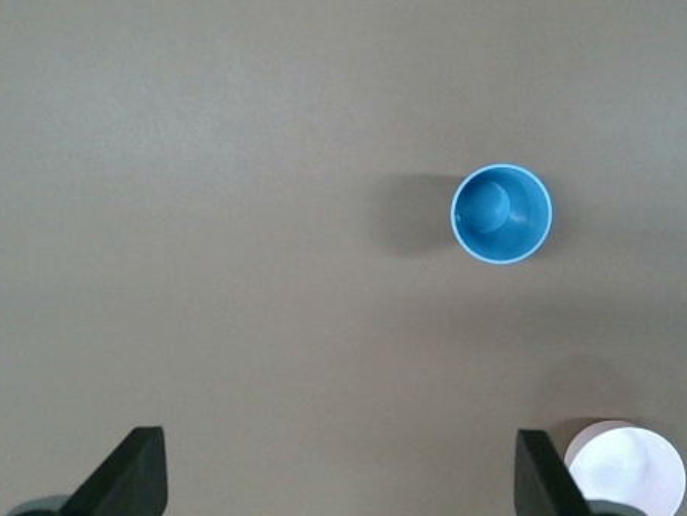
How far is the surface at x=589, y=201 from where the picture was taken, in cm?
57.5 cm

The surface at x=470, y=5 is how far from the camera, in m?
0.554 m

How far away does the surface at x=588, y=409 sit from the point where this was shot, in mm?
606 mm

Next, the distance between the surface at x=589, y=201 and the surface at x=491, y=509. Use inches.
13.3 in

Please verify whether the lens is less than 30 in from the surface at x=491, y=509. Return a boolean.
true

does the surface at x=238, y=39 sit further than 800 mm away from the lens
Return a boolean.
false

